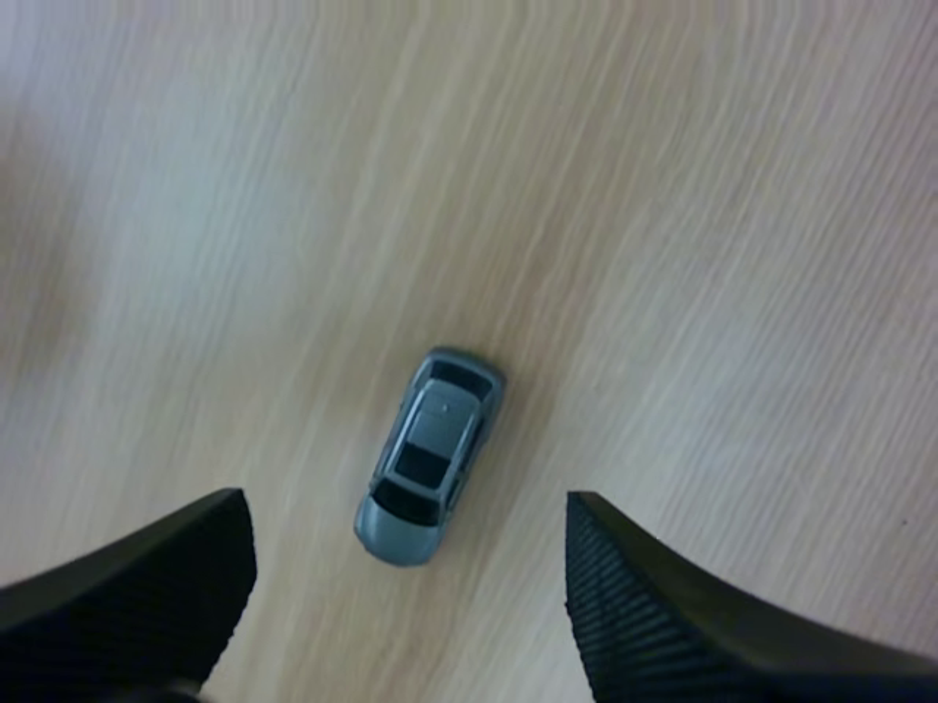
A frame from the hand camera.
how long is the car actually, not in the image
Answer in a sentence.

It's 2.6 in long.

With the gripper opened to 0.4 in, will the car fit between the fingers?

nope

